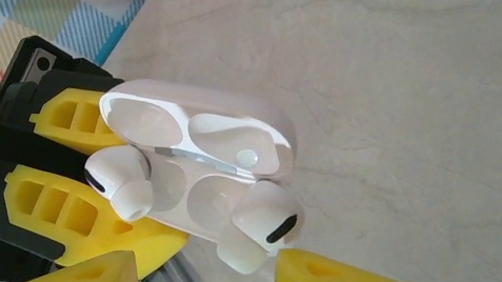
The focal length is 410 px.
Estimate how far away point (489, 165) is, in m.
0.329
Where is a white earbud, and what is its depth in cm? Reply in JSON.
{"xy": [117, 170], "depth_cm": 11.2}
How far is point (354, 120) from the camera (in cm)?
41.3
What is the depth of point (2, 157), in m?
0.161
